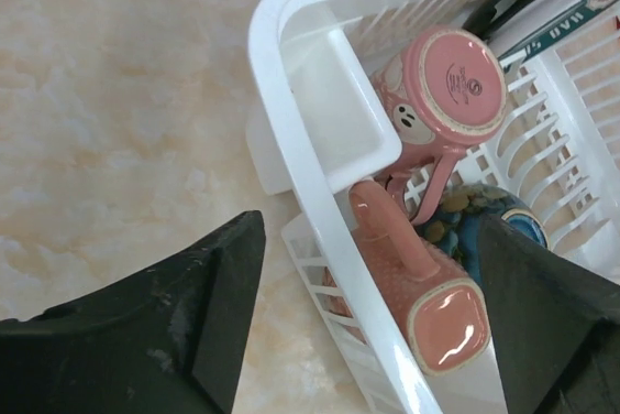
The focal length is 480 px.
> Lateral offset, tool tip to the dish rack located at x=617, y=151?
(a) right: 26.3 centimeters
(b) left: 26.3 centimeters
a
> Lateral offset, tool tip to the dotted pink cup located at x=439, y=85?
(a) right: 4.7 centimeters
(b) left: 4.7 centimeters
a
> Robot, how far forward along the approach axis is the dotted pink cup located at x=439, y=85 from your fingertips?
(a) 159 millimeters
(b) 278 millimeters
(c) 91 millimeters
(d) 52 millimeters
a
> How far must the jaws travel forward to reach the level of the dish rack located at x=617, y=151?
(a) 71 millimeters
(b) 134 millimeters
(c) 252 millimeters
c
